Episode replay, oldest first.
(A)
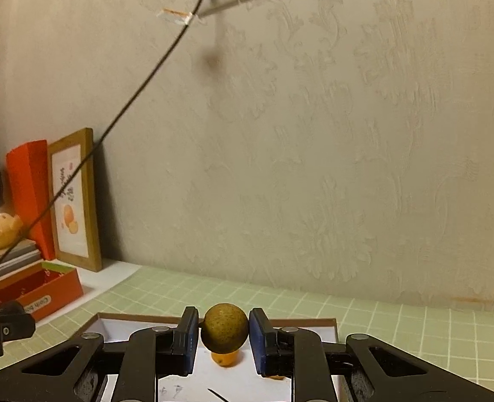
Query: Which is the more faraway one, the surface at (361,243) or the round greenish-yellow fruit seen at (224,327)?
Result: The surface at (361,243)
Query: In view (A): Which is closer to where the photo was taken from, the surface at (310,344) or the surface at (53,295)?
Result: The surface at (310,344)
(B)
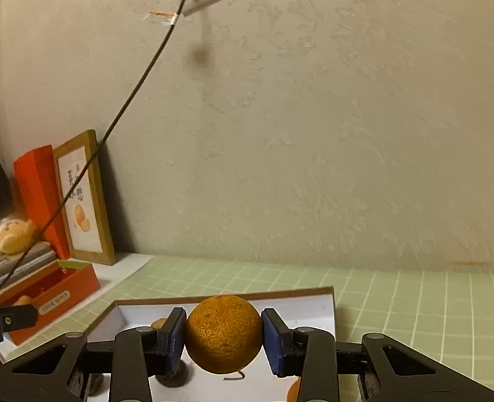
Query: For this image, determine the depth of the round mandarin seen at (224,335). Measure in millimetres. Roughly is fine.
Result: 112 mm
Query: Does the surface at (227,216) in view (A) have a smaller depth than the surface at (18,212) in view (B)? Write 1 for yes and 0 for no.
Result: 1
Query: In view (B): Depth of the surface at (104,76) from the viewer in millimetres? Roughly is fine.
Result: 673 mm
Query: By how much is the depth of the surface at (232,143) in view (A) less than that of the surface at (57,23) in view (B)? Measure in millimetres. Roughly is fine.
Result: 183 mm
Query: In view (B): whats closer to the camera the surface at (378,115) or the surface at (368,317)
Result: The surface at (368,317)
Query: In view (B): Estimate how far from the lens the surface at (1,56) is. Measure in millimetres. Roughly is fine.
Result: 980 mm
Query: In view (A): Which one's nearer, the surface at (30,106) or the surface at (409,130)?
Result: The surface at (409,130)
